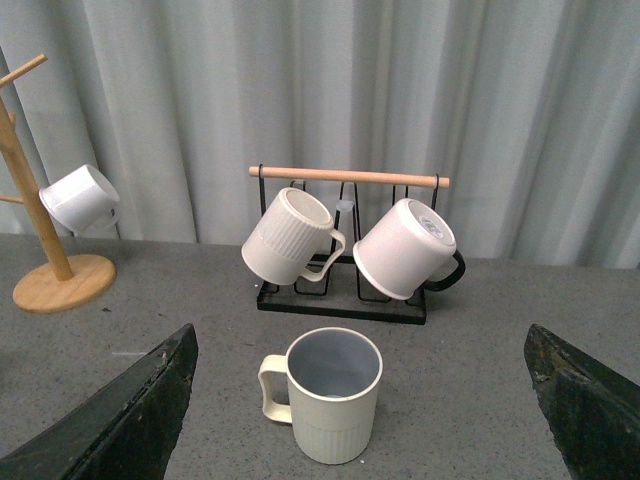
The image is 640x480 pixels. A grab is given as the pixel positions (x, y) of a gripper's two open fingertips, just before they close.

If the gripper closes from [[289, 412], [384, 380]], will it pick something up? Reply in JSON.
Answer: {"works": true}

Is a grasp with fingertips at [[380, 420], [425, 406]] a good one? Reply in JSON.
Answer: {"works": false, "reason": "finger_hits_object"}

